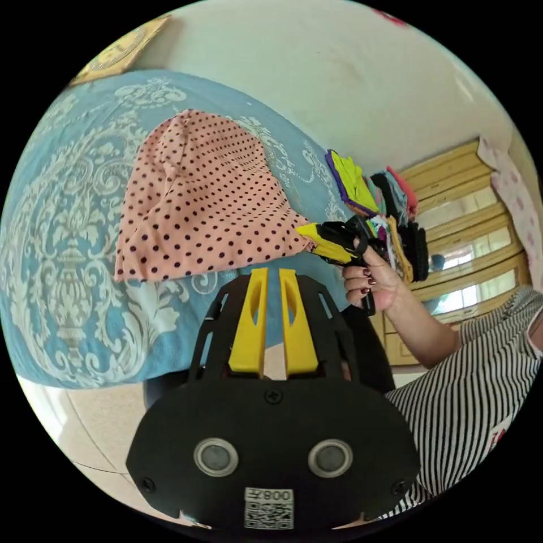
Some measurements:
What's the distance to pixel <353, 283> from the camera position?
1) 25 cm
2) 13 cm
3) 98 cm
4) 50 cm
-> 1)
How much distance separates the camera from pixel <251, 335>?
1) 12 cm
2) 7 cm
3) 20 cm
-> 2)
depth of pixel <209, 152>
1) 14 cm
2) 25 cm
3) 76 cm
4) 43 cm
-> 2)
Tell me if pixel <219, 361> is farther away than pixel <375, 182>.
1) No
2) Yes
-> 1)
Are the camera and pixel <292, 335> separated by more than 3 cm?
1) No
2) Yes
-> 2)
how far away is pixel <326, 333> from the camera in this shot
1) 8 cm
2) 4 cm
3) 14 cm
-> 1)
